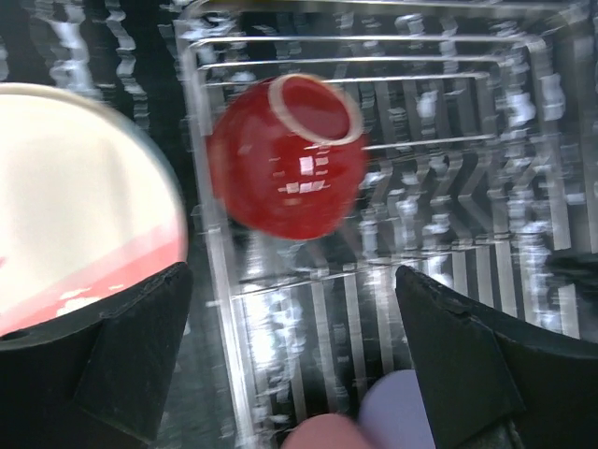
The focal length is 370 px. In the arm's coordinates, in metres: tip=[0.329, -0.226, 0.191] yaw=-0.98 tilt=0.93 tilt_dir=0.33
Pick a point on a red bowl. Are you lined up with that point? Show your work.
Red bowl: pixel (287, 154)
Spot straight below the gripper: (232, 253)
Offset right in the picture ≈ 0.012 m
Offset up in the picture ≈ 0.062 m
Picture right, in the arm's axes = (cos(yaw), sin(yaw)) = (cos(-0.98), sin(-0.98)) = (0.557, -0.830)
Picture up, in the arm's axes = (-sin(yaw), cos(yaw)) = (0.830, 0.557)
Move = offset right * picture right + offset up * picture up = 0.012 * (0.557, -0.830) + 0.062 * (0.830, 0.557) = (0.058, 0.025) m
Goal = tip + move = (0.329, -0.226) + (0.058, 0.025) = (0.387, -0.201) m
Distance to move = sqrt(0.058^2 + 0.025^2) = 0.063 m
Lined up (within 0.02 m)? 0.063 >= 0.02, so no
